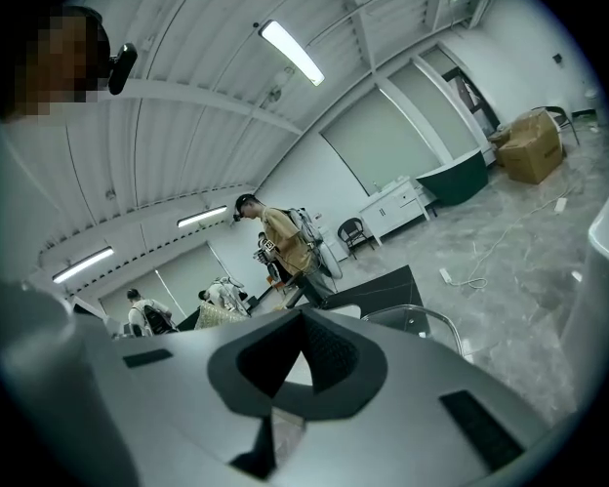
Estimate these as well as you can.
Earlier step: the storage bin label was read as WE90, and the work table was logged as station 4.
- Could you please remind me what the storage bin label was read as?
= The storage bin label was read as WE90.
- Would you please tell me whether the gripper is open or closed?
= I'm sorry, but it isn't clear from this photo whether the gripper is open or closed.
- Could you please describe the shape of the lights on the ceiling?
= The ceiling lights are long and rectangular.
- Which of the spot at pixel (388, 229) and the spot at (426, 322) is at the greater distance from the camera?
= spot at pixel (388, 229)
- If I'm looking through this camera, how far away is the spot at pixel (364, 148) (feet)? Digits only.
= 8.3
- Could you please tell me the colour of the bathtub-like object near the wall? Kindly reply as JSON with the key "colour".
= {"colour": "dark green"}
